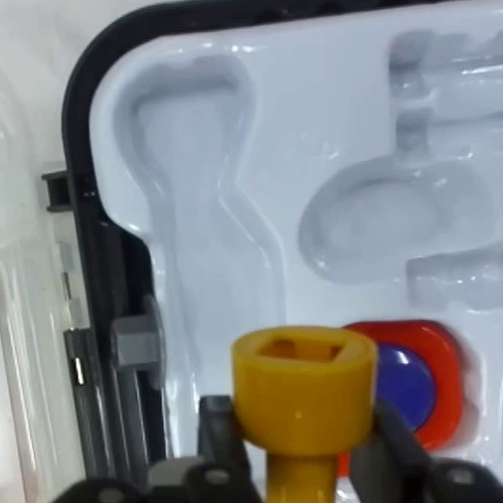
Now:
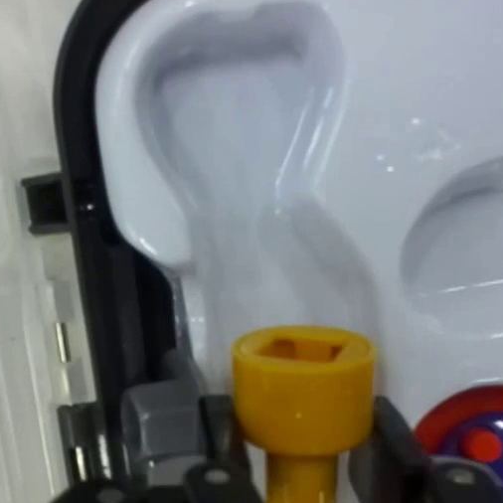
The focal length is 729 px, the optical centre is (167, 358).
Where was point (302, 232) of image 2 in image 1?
[233, 212]
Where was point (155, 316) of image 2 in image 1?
[136, 269]
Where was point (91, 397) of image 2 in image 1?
[87, 325]
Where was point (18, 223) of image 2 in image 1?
[38, 205]
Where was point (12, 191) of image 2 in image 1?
[34, 184]
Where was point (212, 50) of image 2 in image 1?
[171, 87]
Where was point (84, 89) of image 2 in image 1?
[83, 116]
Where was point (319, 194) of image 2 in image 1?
[240, 186]
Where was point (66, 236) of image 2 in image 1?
[70, 214]
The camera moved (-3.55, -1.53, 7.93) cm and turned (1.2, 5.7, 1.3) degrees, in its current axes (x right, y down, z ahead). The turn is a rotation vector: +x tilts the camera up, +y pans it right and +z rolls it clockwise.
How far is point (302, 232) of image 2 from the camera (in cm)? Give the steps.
In image 1: (233, 212)
Lens distortion: small
With the camera's turn undone = (233, 212) rotated by (-1.2, -5.7, -1.3) degrees = (157, 228)
Disparity in x = 157 - 302 = -145 px
Pixels from centre = 157 - 167 = -10 px
Depth = (focal length · move right - pixels from centre · move ahead) / disparity = (729 · (-3.55) - (-10) · 7.93) / (-145) = (-2587.95 - (-79.3)) / (-145) = -2508.65 / (-145) = 17.3 cm
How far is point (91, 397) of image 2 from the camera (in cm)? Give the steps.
In image 1: (87, 325)
Lens distortion: small
With the camera's turn undone = (87, 325) rotated by (-1.2, -5.7, -1.3) degrees = (12, 343)
Disparity in x = 12 - 91 = -79 px
Pixels from centre = 12 - 167 = -155 px
Depth = (focal length · move right - pixels from centre · move ahead) / disparity = (729 · (-3.55) - (-155) · 7.93) / (-79) = (-2587.95 - (-1229.15)) / (-79) = -1358.8 / (-79) = 17.2 cm
